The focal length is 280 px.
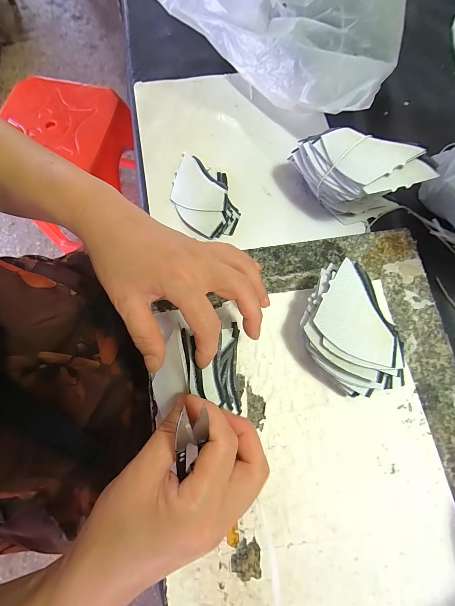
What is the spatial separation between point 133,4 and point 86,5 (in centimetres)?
171.0

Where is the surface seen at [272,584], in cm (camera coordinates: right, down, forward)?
(3.7, 23.1, 22.6)

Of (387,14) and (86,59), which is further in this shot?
(86,59)

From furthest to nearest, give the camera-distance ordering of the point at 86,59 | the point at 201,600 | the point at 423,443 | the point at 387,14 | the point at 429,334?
the point at 86,59
the point at 387,14
the point at 429,334
the point at 423,443
the point at 201,600

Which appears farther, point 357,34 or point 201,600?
point 357,34

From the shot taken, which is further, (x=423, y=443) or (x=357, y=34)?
(x=357, y=34)

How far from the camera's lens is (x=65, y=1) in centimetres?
155.0

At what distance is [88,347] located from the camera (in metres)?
0.378

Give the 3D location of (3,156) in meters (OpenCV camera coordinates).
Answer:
(-0.177, -0.116, 0.217)

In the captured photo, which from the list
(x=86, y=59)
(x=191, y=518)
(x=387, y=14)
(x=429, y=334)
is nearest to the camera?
(x=191, y=518)

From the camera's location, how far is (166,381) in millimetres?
240

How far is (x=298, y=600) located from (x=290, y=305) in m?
0.247

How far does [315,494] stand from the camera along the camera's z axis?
242 mm

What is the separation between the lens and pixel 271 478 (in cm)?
24.6

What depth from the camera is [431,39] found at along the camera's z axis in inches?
17.02

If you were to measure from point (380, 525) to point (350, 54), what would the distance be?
1.593ft

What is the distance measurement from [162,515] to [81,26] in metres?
2.296

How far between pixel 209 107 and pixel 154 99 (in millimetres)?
80

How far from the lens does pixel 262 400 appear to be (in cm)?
26.3

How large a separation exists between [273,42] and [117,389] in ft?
1.657

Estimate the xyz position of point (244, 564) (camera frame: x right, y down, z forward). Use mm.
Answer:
(14, 219, 231)

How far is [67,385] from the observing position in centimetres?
32.2

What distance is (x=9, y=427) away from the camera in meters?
0.269
